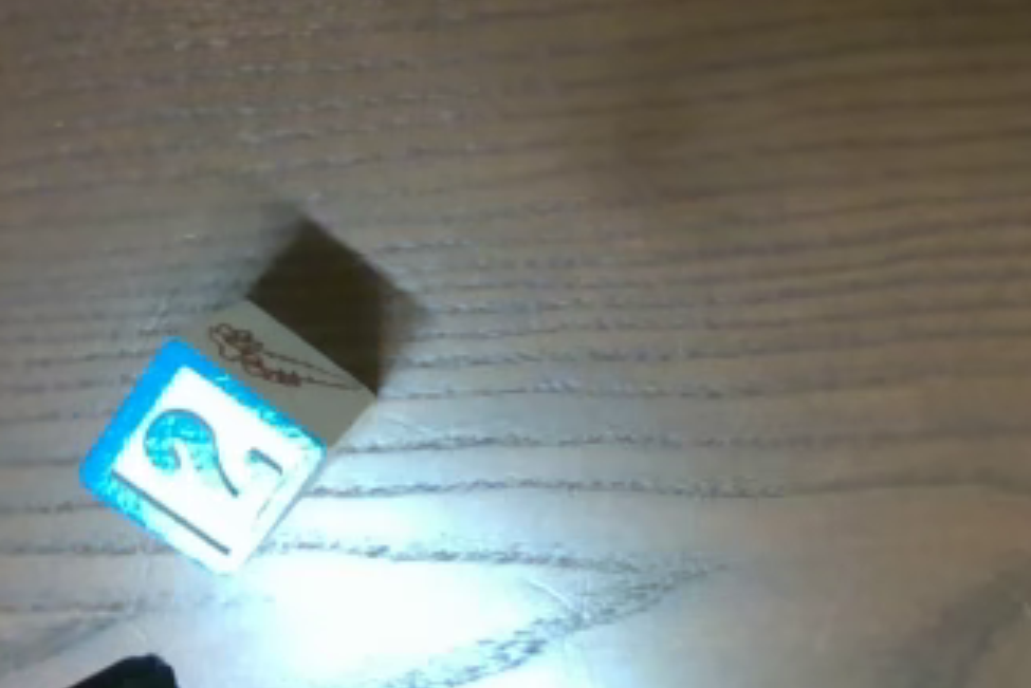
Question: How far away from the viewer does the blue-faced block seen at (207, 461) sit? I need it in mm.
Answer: 157

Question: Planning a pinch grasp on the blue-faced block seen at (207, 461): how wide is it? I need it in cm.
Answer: 2.9

